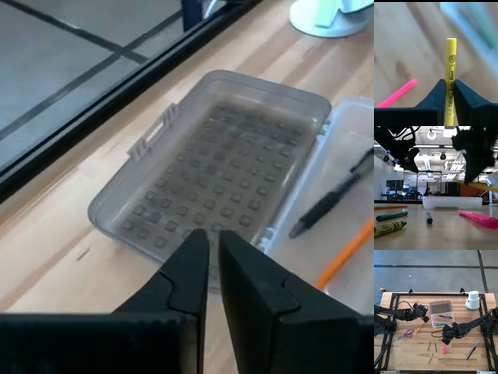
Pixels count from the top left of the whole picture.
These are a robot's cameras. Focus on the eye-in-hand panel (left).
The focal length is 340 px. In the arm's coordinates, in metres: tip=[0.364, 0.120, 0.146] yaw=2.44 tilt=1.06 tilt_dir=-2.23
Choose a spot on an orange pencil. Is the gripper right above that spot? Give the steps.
Orange pencil: at (371, 225)
Spot straight below the gripper: (221, 362)
Offset right in the image ≈ 0.121 m
Offset up in the image ≈ 0.091 m
Image right, in the arm's axes = (cos(yaw), sin(yaw)) = (cos(2.44), sin(2.44)) = (-0.764, 0.645)
Image up, in the arm's axes = (-sin(yaw), cos(yaw)) = (-0.645, -0.764)
Move = offset right * image right + offset up * image up = 0.121 * (-0.764, 0.645) + 0.091 * (-0.645, -0.764) = (-0.151, 0.009) m
New position = tip + move = (0.364, 0.120) + (-0.151, 0.009) = (0.213, 0.129) m
Distance to move = sqrt((-0.151)^2 + 0.009^2) = 0.151 m
Lined up (within 0.02 m)? 0.151 >= 0.02, so no
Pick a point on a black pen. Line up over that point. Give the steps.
Black pen: at (340, 192)
Spot straight below the gripper: (221, 362)
Offset right in the image ≈ 0.105 m
Offset up in the image ≈ 0.120 m
Image right, in the arm's axes = (cos(yaw), sin(yaw)) = (cos(2.44), sin(2.44)) = (-0.764, 0.645)
Image up, in the arm's axes = (-sin(yaw), cos(yaw)) = (-0.645, -0.764)
Move = offset right * image right + offset up * image up = 0.105 * (-0.764, 0.645) + 0.120 * (-0.645, -0.764) = (-0.158, -0.024) m
New position = tip + move = (0.364, 0.120) + (-0.158, -0.024) = (0.206, 0.096) m
Distance to move = sqrt((-0.158)^2 + (-0.024)^2) = 0.160 m
Already lined up (within 0.02 m)? 0.160 >= 0.02, so no
